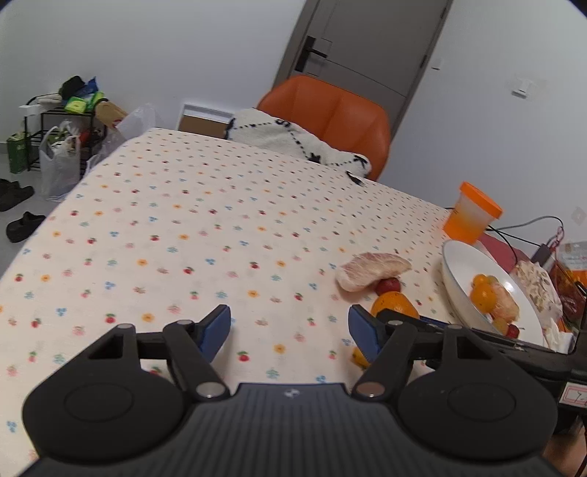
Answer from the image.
Seen from the camera, pixel (408,150) lies at a depth of 151.7 cm.
The distance from the camera to pixel (139,250) comes out to 19.0 cm.
Pixel (197,57) and pixel (162,302) sit about 158.1 cm from each other.
Pixel (422,42) lies at roughly 124.3 cm from the camera.
Pixel (408,150) and pixel (422,42) sit about 77.9 cm from each other.
Of the two, pixel (197,57) and pixel (484,76), the one nearest the camera is pixel (484,76).
